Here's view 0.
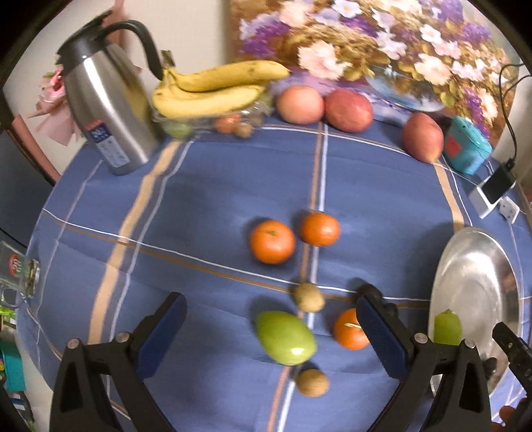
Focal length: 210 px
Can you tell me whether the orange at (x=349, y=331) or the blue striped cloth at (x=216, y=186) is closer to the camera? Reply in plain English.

Closer: the orange

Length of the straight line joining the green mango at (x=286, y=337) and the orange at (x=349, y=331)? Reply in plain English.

Roughly 0.050 metres.

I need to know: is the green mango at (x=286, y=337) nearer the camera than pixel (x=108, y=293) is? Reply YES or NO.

YES

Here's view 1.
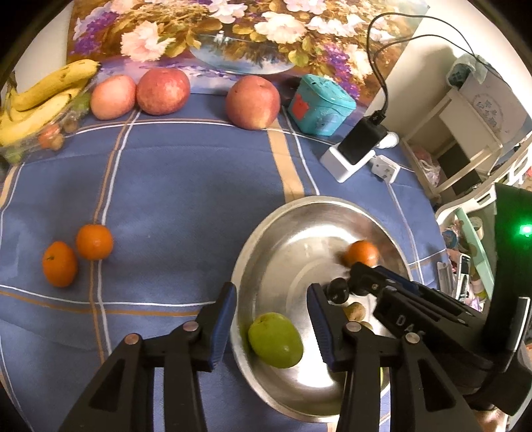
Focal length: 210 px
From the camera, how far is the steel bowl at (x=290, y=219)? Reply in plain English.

0.194 metres or so.

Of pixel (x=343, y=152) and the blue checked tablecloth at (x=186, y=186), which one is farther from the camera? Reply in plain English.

Pixel (x=343, y=152) is farther.

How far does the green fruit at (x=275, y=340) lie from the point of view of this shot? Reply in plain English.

Depth: 0.137 metres.

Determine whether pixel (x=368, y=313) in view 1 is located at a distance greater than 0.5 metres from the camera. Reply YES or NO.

NO

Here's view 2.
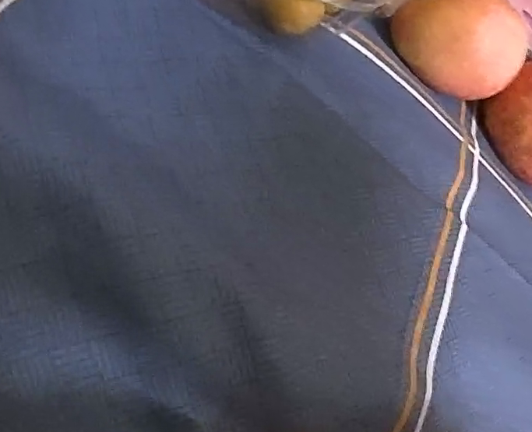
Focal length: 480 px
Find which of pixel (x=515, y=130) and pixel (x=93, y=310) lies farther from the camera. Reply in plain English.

Pixel (x=515, y=130) is more distant.

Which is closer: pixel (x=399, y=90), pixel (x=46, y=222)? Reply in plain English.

That's pixel (x=46, y=222).

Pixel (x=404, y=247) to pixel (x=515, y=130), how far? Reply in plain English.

It's about 0.116 metres.

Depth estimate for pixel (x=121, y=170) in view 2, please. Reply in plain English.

Pixel (x=121, y=170) in view 2 sits about 0.133 metres away.

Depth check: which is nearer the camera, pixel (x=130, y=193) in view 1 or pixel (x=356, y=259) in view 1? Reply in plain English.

Should be pixel (x=130, y=193) in view 1.

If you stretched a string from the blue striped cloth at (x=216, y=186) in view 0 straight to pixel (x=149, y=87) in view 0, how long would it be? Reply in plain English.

They're about 0.233 metres apart.

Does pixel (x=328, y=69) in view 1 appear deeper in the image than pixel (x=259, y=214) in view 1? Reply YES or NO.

YES

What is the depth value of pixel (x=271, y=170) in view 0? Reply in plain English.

Approximately 0.244 metres.

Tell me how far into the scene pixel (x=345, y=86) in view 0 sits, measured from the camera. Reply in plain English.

Roughly 0.264 metres.

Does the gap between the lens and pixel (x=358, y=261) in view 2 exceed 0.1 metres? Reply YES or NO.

YES

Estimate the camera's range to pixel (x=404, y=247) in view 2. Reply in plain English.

0.179 metres or so.

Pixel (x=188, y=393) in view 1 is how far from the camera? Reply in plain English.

0.043 metres.

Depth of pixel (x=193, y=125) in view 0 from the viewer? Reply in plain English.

0.264 metres.

